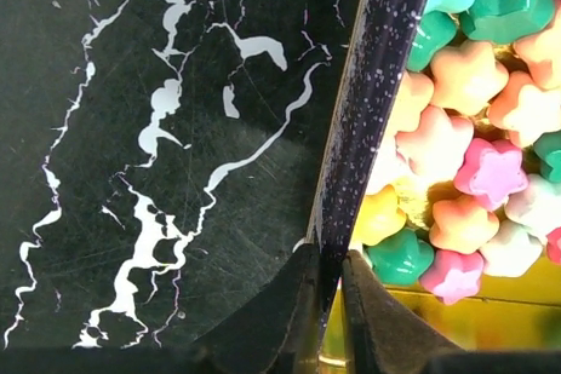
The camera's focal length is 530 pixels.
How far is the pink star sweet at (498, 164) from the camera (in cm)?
16.6
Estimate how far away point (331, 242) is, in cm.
12.9
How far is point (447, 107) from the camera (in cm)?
15.3
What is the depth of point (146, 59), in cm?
15.5
